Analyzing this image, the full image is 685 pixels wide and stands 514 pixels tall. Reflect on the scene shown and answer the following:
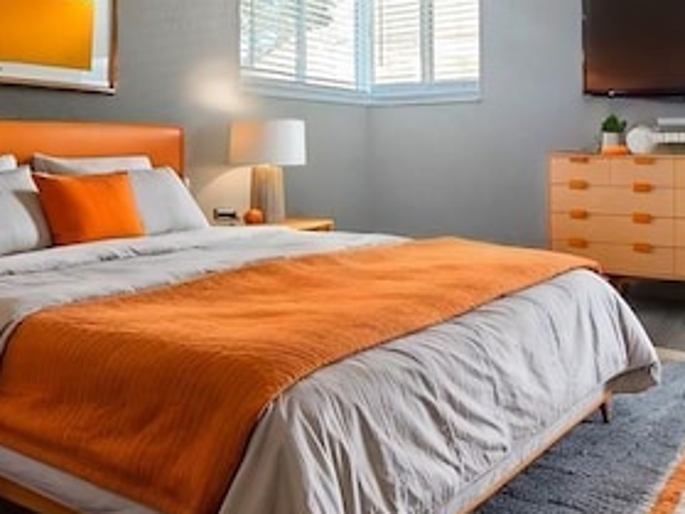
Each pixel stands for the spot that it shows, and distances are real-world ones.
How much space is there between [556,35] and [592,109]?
0.56 meters

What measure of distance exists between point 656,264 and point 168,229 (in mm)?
2655

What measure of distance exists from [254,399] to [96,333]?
20.5 inches

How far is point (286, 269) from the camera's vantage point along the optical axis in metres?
2.46

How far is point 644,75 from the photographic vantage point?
14.6 feet

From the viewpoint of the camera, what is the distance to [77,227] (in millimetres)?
2972

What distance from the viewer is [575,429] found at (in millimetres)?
2631

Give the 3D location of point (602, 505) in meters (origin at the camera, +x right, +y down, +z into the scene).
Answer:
(0.70, 0.65, 2.12)

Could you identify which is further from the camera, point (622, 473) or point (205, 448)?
point (622, 473)

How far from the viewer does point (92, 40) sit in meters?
3.67

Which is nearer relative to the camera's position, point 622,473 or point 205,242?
point 622,473

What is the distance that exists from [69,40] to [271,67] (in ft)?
4.82

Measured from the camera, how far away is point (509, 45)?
5013mm

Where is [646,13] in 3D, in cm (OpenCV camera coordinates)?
(189, -151, 438)

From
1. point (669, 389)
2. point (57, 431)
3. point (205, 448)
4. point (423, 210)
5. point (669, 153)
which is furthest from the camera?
point (423, 210)

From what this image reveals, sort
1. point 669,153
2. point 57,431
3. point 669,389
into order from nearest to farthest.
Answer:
point 57,431 → point 669,389 → point 669,153

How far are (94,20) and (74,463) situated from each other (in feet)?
8.41

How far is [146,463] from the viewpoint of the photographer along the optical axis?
1595 millimetres

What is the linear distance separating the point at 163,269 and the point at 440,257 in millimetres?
925

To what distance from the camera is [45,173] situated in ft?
10.6

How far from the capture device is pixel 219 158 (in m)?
4.46

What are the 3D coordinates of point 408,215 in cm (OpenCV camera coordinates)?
(50, -33, 561)
